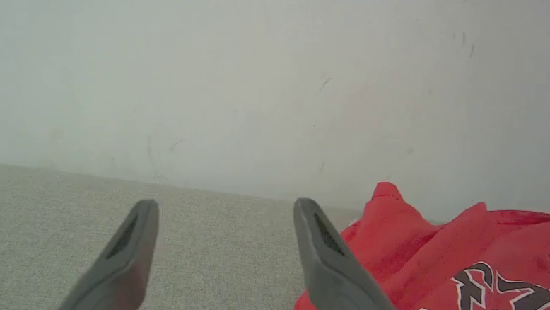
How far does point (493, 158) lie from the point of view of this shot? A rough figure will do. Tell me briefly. I'd estimate 57 cm.
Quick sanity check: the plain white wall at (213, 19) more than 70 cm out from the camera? No.
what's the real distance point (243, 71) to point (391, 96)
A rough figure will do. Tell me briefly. That's roughly 21 cm.
